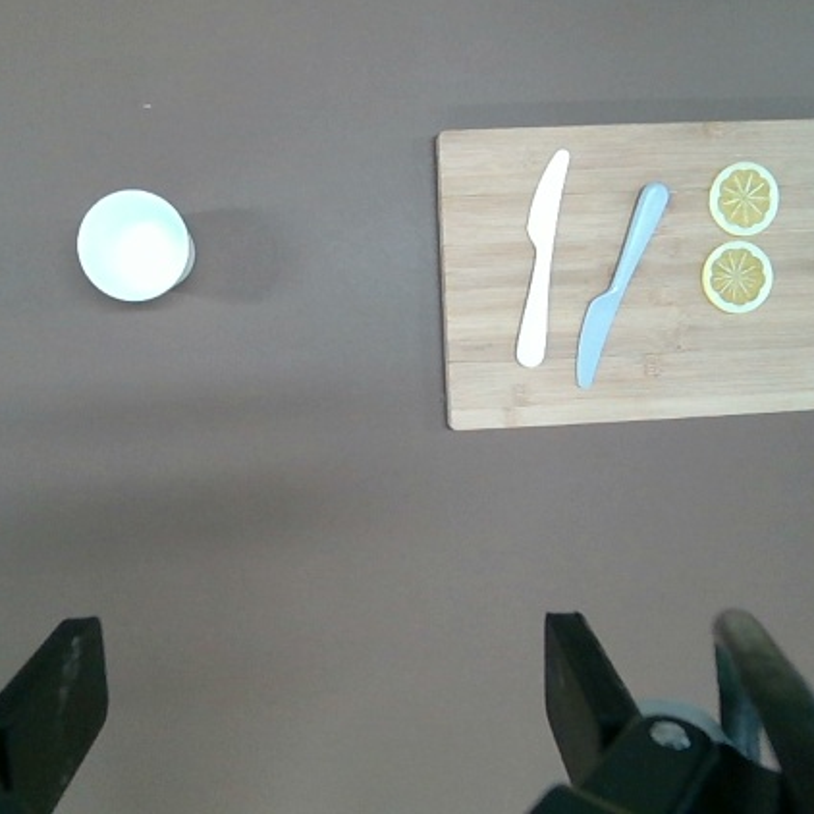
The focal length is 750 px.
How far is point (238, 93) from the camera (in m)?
0.587
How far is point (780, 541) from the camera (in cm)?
63.1
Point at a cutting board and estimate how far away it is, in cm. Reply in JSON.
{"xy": [683, 359], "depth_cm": 60.6}
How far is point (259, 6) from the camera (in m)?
0.583
